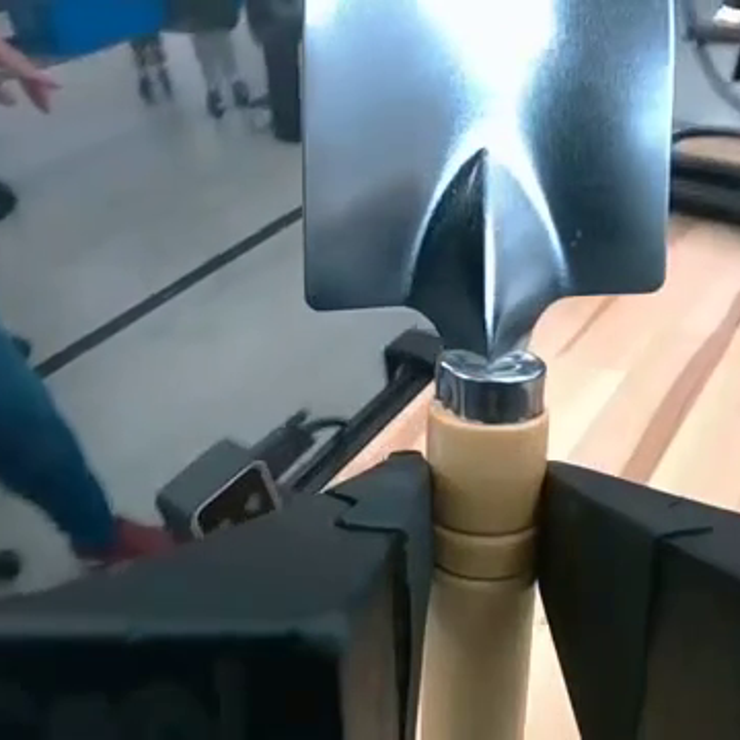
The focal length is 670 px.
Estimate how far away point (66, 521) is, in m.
1.067
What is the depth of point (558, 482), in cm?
9.0
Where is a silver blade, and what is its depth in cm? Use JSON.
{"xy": [488, 103], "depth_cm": 8.9}
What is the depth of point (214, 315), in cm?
195.4
